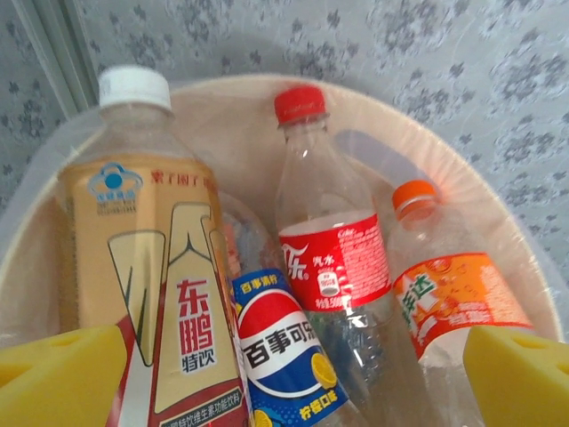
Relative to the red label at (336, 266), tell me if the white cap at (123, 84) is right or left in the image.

left

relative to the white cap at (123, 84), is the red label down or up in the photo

down

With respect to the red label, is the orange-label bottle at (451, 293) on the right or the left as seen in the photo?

right

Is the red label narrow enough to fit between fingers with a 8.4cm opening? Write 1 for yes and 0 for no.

1

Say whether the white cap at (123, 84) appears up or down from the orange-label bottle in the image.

up

